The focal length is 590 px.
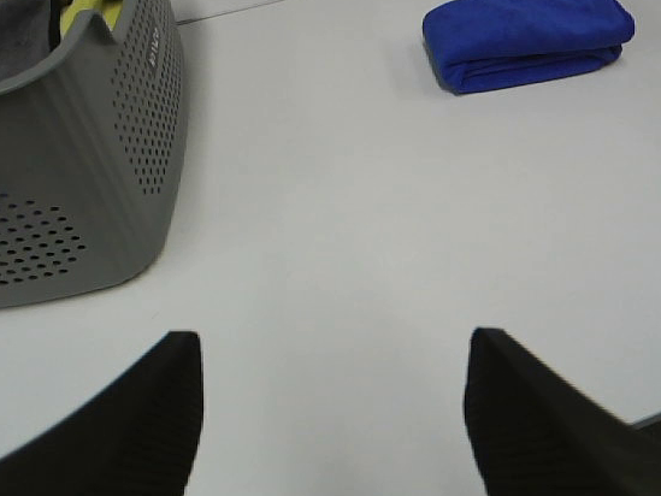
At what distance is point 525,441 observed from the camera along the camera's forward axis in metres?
0.093

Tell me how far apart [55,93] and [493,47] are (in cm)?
38.1

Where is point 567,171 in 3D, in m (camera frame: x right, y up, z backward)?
(0.196, 0.063, -0.489)

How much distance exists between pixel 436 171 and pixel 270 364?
0.216 meters

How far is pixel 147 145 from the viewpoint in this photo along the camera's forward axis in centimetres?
43.3

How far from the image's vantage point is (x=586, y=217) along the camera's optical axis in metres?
0.458

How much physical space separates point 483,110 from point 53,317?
1.316ft

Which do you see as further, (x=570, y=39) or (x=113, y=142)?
(x=570, y=39)

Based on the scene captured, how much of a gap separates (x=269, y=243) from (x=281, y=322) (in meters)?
0.073

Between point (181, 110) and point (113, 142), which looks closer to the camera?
point (113, 142)

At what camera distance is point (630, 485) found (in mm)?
69

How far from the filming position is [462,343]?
404 mm

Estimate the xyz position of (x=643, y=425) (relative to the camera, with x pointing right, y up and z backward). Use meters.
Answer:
(0.188, -0.106, -0.367)

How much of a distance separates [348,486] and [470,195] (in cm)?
24.4

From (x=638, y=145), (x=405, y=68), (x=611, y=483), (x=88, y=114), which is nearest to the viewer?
(x=611, y=483)

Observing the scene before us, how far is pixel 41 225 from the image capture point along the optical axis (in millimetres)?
373

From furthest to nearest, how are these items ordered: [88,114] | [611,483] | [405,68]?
[405,68]
[88,114]
[611,483]

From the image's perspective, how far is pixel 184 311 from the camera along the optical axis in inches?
17.33

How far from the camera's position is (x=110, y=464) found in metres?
0.075

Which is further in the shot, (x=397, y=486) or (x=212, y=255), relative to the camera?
(x=212, y=255)

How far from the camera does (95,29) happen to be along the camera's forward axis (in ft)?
1.088

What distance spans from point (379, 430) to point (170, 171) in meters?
0.264

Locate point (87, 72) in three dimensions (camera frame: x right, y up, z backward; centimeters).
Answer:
(-13.4, 9.7, -32.6)
